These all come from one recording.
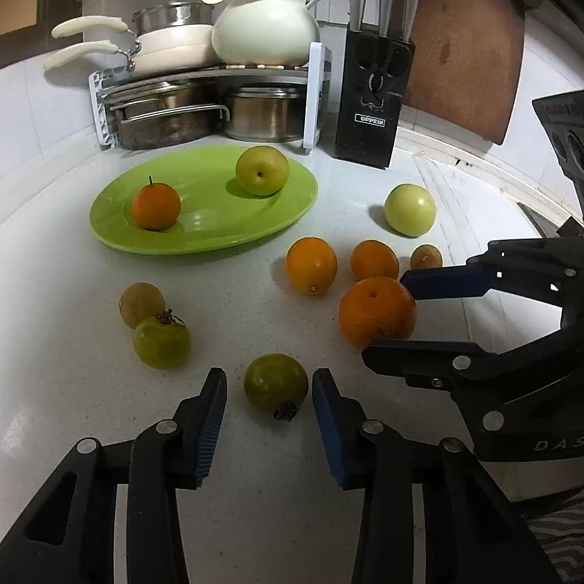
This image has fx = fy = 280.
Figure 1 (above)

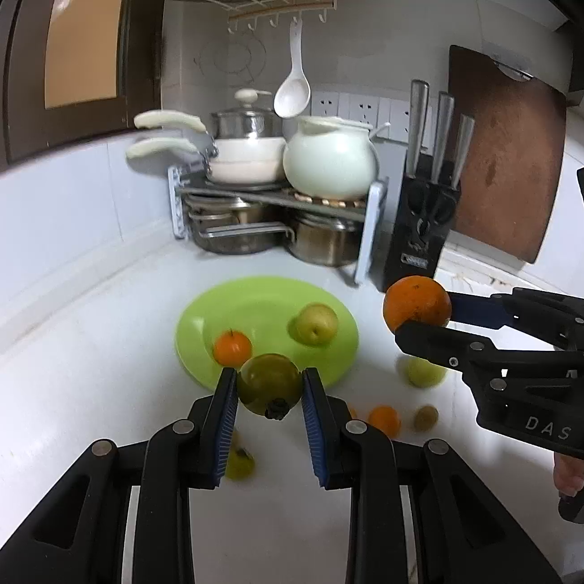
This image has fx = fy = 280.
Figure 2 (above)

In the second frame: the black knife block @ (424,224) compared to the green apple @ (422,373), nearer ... green apple
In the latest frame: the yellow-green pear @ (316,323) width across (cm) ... 5
